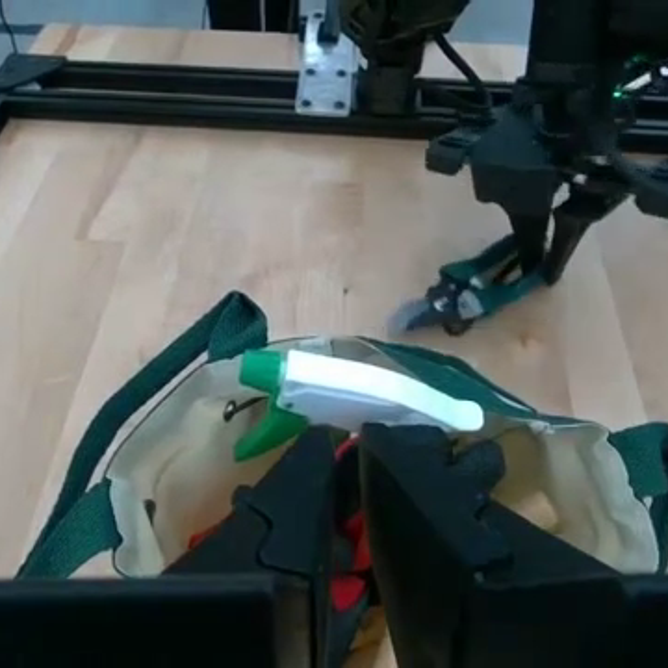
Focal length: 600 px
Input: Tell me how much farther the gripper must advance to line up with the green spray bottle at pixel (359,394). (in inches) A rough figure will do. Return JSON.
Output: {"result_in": 4}
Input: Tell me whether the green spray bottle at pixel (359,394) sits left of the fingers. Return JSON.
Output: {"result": false}
